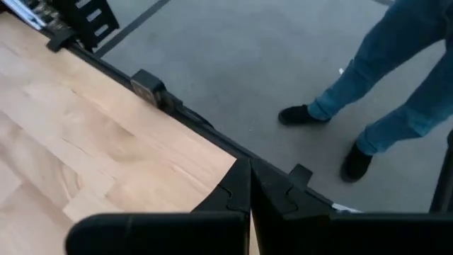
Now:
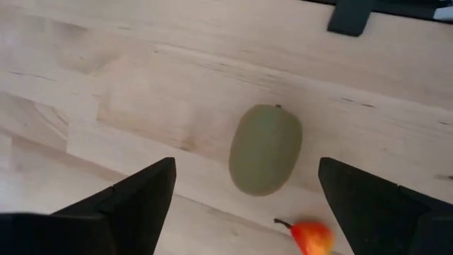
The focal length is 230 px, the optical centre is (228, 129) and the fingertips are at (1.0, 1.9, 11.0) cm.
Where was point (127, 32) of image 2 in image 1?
[158, 149]
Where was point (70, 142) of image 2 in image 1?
[71, 203]
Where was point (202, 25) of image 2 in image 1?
[205, 164]
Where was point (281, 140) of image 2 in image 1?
out of view
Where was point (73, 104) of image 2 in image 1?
[93, 177]
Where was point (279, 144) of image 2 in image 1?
out of view
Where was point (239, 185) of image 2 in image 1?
out of view
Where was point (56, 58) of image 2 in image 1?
[102, 144]
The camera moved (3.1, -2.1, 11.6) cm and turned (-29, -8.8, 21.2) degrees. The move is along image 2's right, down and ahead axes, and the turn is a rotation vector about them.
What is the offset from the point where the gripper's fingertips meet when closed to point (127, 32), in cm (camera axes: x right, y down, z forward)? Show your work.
In image 1: (158, 149)
Lens distortion: small
Corrected for the turn = (158, 149) rotated by (29, 8.8, -21.2) degrees = (182, 50)
Shift in x = 182 - 127 = 55 px
Pixels from centre = 182 - 228 = -46 px
Depth = (focal length × move right - pixels from centre × move ahead) / shift = (230 × 3.1 - (-46) × 11.6) / 55 = (713 - (-533.6)) / 55 = 1246.6 / 55 = 22.7 cm
Right of the camera ≈ -10.1 cm
Down from the camera ≈ -9.7 cm
From the fingertips = (right, down, depth) - fingertips = (-10.1, -9.7, 22.7) - (1.0, 1.9, 11.0) = (-11.1, -11.6, 11.7) cm
Between the fingers? no
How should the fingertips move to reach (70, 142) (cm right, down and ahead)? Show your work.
In image 1: (71, 203)
Lens distortion: small
Corrected for the turn = (71, 203) rotated by (29, 8.8, -21.2) degrees = (139, 123)
Shift in x = 139 - 70 = 69 px
Pixels from centre = 139 - 228 = -89 px
Depth = (focal length × move right - pixels from centre × move ahead) / shift = (230 × 3.1 - (-89) × 11.6) / 69 = (713 - (-1032.4)) / 69 = 1745.4 / 69 = 25.3 cm
Right of the camera ≈ -17.6 cm
Down from the camera ≈ 1.4 cm
From the fingertips = (right, down, depth) - fingertips = (-17.6, 1.4, 25.3) - (1.0, 1.9, 11.0) = (-18.6, -0.5, 14.3) cm
Between the fingers? no
